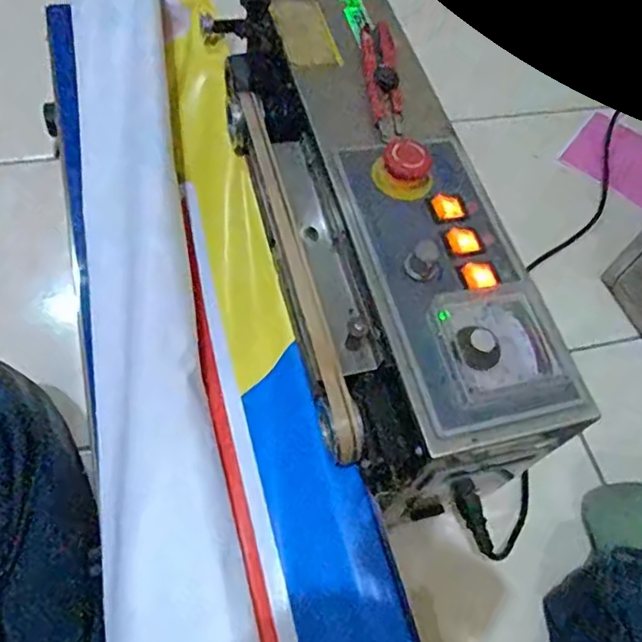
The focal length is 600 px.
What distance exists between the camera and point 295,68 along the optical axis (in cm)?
54.3

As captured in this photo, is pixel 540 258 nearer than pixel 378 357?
No

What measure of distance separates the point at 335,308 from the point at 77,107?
1.180 ft

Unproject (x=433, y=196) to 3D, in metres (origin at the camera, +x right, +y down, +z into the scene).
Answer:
(0.090, -0.099, 0.477)

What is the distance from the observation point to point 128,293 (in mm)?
490

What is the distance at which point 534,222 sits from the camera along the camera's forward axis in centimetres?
82.1

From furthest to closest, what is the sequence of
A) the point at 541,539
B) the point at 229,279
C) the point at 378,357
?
the point at 541,539, the point at 229,279, the point at 378,357

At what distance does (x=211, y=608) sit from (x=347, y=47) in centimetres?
48.5

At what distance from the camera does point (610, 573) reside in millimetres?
553

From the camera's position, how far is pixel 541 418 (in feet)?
1.30

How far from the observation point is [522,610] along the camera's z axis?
1.913ft

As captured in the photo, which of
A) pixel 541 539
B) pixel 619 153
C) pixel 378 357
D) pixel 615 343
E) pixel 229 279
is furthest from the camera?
pixel 619 153

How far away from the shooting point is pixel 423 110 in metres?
0.53

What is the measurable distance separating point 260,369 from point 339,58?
295 mm

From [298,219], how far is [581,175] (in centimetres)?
59.1

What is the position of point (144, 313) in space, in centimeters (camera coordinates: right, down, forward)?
(-13.8, -0.6, 47.0)

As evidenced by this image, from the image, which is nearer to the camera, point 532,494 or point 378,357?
point 378,357

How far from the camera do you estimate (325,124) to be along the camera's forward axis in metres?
0.52

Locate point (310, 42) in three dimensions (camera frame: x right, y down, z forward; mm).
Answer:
(-10, -259, 557)

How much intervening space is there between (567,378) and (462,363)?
71 millimetres

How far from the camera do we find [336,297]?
45.4cm

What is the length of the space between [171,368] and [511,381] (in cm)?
23.9

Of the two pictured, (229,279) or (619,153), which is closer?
(229,279)
